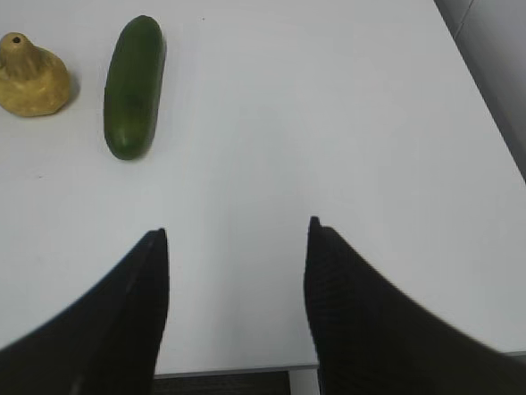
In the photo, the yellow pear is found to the left of the gripper.
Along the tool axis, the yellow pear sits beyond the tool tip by 291 millimeters.
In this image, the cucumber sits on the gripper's left.
